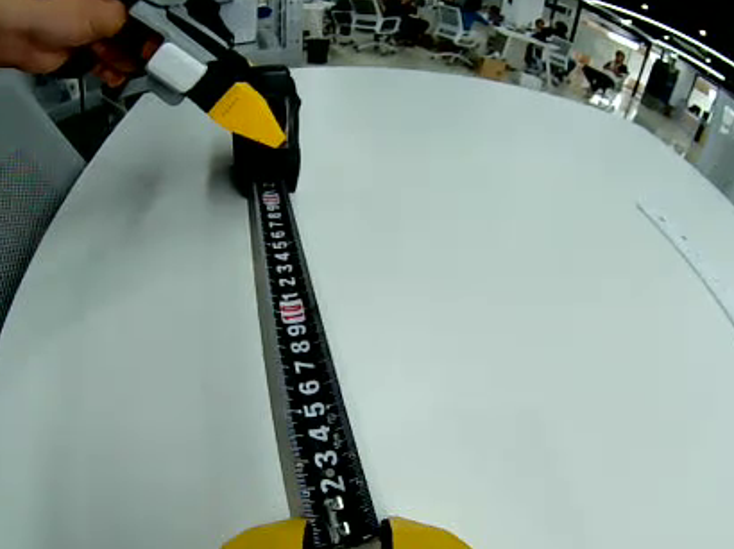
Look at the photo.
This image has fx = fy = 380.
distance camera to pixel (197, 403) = 14 cm
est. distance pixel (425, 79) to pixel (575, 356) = 54 cm
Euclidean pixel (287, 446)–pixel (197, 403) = 4 cm
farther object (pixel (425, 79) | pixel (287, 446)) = Pixel (425, 79)
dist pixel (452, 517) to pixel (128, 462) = 13 cm
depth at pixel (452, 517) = 12 cm
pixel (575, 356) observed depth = 18 cm
